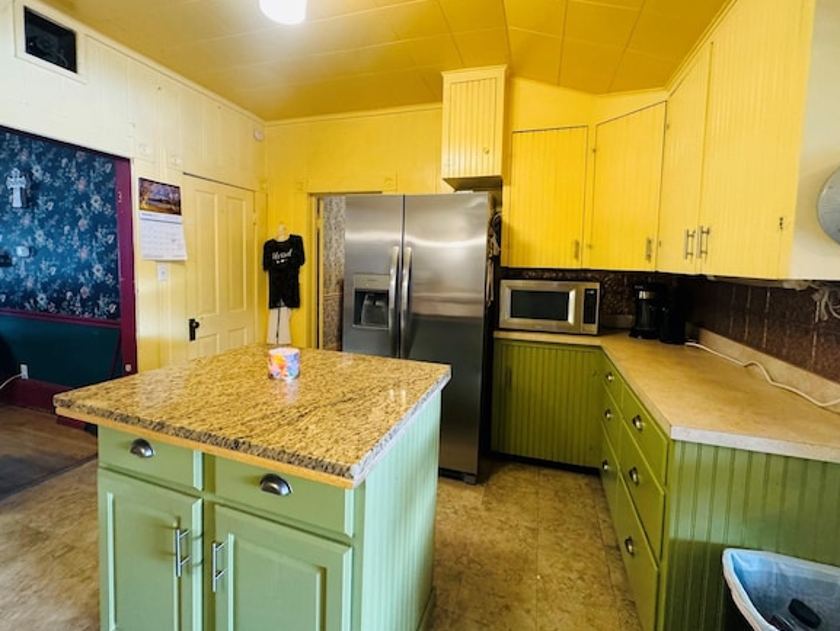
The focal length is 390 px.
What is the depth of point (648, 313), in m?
2.432
